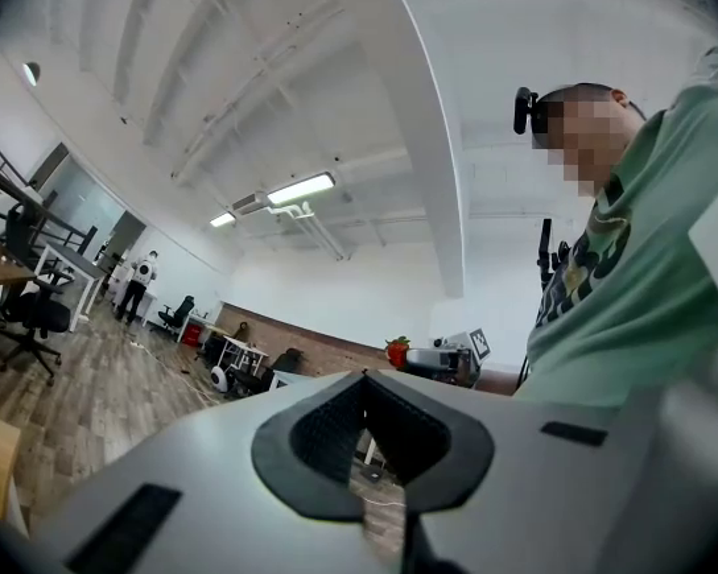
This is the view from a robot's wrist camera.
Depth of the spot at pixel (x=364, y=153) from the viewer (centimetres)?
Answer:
It's about 217.3 cm away.
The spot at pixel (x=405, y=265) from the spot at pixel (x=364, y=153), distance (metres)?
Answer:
roughly 1.688 m
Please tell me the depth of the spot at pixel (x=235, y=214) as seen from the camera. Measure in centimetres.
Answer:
That's 377.3 cm.
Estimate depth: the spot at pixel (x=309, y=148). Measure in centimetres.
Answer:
I'd estimate 230.7 cm.
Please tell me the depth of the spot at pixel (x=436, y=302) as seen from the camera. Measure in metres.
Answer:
Somewhere near 2.241 m.
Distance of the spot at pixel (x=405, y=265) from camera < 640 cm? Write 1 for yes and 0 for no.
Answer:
1
